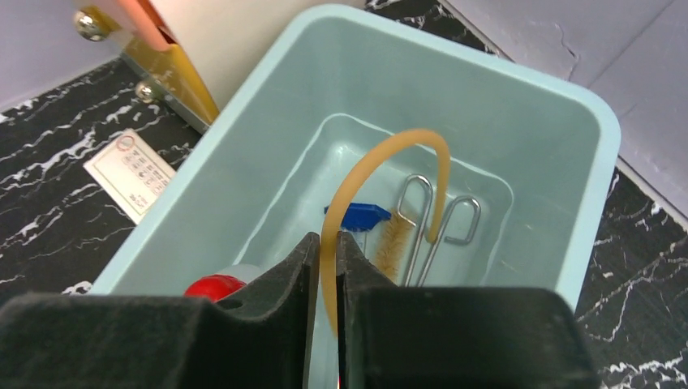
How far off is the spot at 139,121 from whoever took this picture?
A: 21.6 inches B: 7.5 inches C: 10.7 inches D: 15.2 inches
D
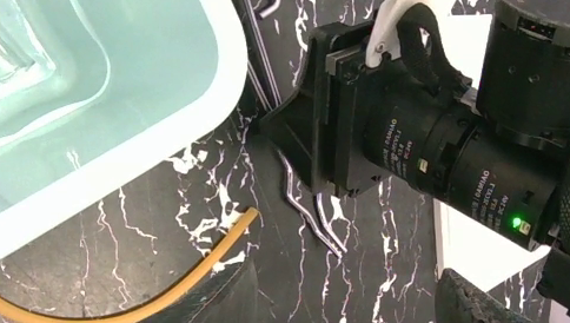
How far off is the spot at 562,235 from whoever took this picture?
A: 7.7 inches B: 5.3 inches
A
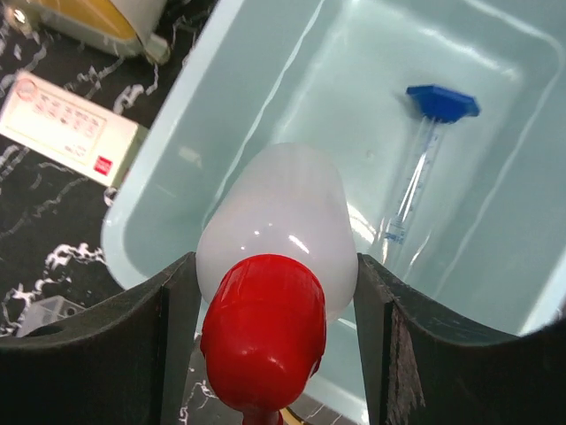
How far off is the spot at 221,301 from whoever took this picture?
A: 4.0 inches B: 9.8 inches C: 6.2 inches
A
